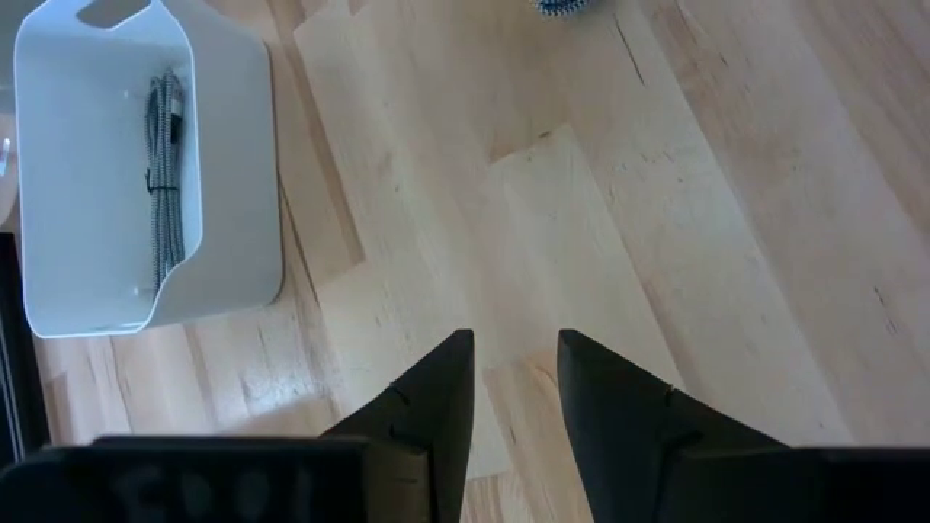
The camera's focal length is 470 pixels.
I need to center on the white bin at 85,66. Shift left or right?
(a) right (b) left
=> (b)
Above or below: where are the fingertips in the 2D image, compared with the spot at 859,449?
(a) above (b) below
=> (a)
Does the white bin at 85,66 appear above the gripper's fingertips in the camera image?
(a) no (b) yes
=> (b)
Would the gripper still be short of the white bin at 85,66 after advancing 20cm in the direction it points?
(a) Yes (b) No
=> (a)
